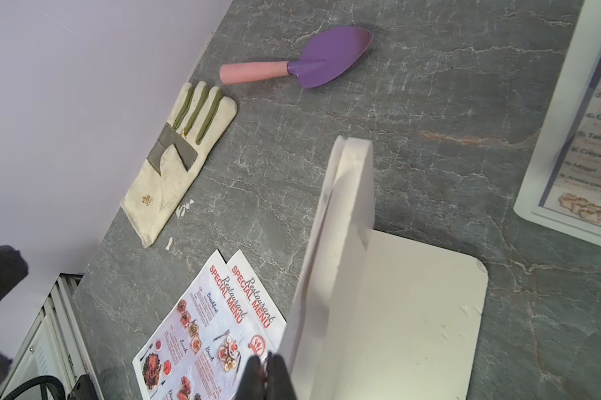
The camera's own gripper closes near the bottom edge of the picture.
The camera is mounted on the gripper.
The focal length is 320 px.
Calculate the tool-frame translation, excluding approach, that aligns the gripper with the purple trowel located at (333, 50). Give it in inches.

It's 3.2 inches to the right and 2.5 inches up in the gripper's frame.

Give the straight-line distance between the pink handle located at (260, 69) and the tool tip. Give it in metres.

Around 0.393 metres, I'd say.

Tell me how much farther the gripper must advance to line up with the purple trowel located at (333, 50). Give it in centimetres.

35.0 centimetres along the approach axis.

